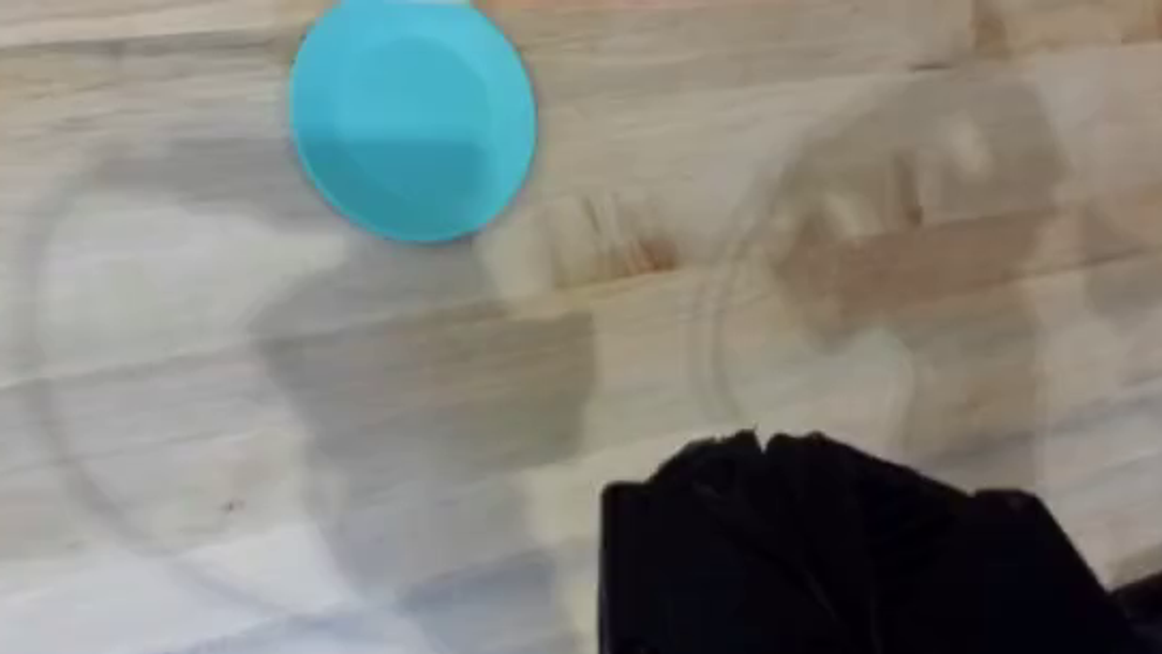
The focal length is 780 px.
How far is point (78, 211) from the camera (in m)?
0.34
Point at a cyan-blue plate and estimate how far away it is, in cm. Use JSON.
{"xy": [410, 88], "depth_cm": 37.1}
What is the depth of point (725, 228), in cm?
43.7
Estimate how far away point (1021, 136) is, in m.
0.49
